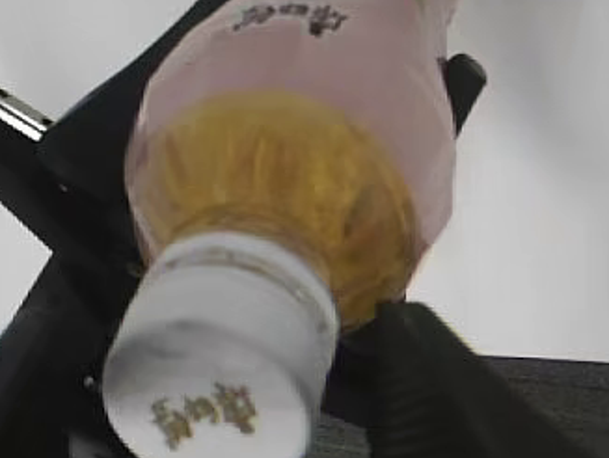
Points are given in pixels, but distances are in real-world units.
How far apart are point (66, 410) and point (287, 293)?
0.033m

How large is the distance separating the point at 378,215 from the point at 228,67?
3.7 cm

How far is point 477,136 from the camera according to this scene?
0.350 meters

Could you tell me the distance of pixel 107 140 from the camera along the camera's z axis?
0.221 metres

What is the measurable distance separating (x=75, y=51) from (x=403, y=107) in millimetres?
344

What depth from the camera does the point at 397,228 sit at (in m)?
0.155

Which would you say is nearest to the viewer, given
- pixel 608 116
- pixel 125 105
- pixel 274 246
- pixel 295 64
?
pixel 274 246

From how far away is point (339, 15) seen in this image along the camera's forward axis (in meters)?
0.169

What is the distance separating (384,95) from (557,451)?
0.085m

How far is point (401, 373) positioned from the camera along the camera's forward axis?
4.12 inches

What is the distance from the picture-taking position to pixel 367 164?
0.150 m

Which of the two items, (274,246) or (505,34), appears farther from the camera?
(505,34)

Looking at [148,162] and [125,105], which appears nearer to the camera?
[148,162]

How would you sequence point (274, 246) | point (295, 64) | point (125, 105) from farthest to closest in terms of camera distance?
1. point (125, 105)
2. point (295, 64)
3. point (274, 246)

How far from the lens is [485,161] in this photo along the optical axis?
0.353 m

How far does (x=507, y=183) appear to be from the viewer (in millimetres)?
352

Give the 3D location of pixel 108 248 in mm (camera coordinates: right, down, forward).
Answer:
(-49, 5, 226)

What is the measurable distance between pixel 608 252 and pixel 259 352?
24.9 centimetres

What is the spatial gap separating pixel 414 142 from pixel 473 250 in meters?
0.223

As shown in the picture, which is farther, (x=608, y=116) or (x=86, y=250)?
(x=608, y=116)

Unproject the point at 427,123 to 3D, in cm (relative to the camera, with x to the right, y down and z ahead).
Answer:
(2.2, -1.9, 16.6)

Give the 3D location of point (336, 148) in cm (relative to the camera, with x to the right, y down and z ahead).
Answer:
(0.5, -1.3, 14.8)

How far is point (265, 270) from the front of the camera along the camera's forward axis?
12.9 cm
